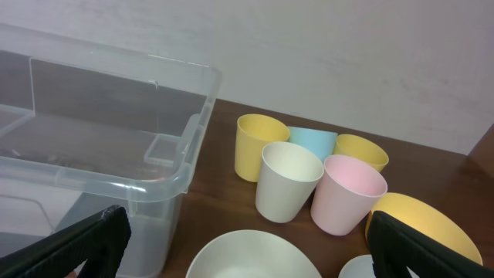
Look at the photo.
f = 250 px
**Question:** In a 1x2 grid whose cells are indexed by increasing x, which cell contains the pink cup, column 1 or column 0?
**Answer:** column 1

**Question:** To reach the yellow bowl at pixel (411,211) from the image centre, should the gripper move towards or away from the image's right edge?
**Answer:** towards

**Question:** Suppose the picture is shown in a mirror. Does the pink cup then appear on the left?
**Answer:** yes

